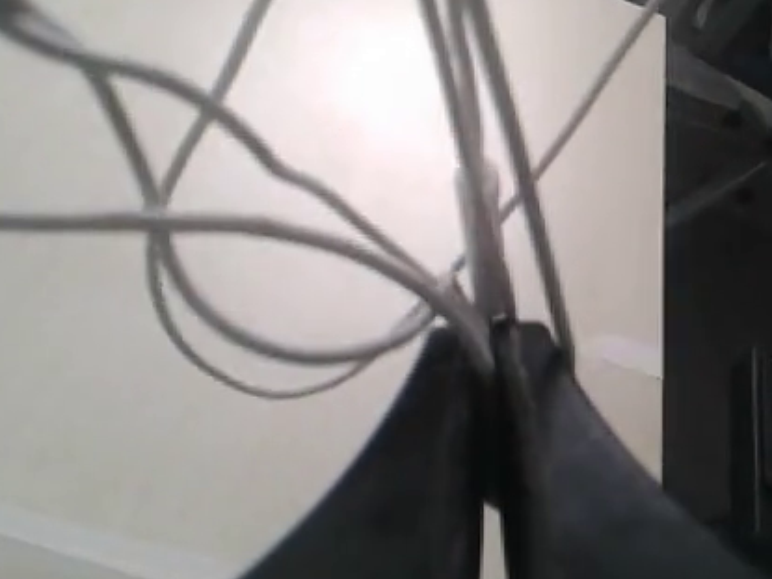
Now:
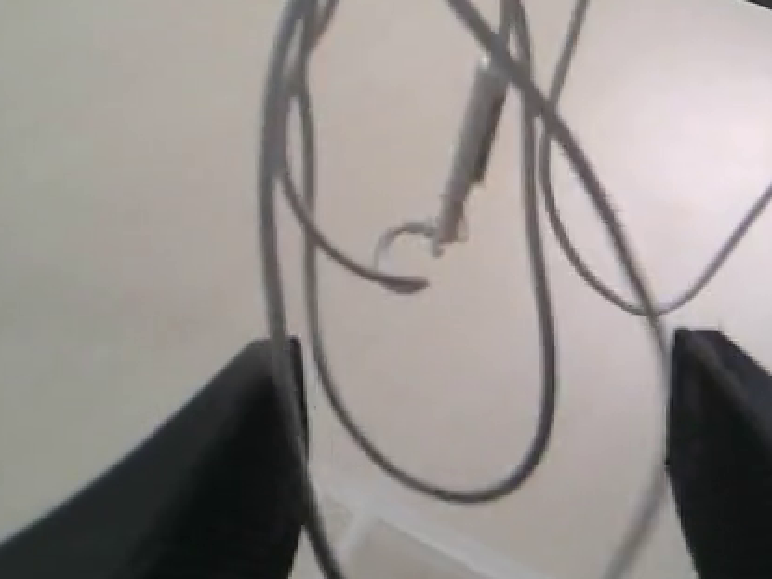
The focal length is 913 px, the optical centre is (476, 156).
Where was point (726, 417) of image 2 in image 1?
on the gripper
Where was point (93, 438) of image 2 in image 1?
out of view
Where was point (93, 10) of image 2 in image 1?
out of view
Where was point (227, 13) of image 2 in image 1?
out of view
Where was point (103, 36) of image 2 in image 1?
out of view
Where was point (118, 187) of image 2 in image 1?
out of view
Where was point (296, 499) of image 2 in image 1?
on the gripper
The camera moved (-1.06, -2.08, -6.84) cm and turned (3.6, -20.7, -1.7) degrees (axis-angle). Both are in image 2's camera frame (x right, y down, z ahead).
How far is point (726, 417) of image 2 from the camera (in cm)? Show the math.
In image 1: it moves with the camera, so can't triangulate
Depth ~ 9.6 cm
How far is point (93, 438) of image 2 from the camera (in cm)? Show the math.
In image 1: out of view, so can't triangulate
Depth ~ 42.7 cm
